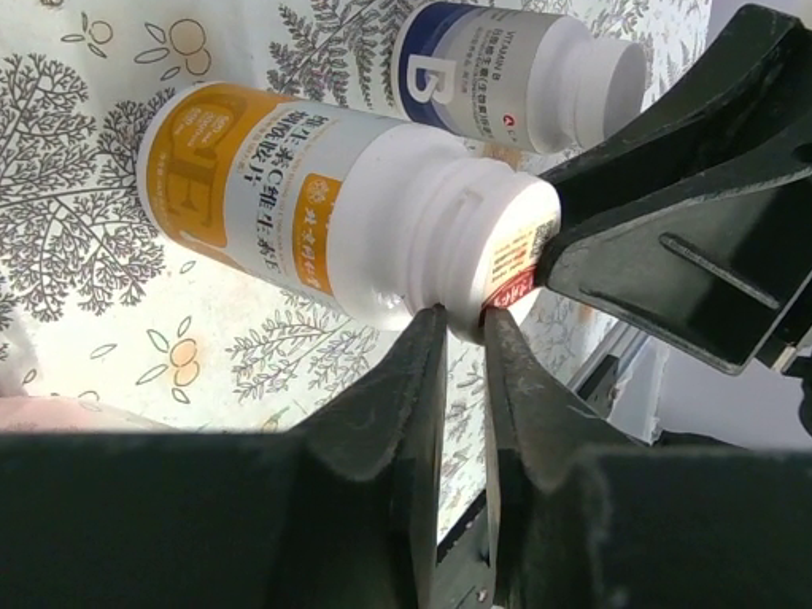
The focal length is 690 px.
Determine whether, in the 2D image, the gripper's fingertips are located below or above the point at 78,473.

above

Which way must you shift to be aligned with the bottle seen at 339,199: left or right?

left

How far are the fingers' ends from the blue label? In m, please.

0.149 m

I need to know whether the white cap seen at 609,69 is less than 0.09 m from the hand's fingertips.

no

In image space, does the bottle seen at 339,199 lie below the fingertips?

no

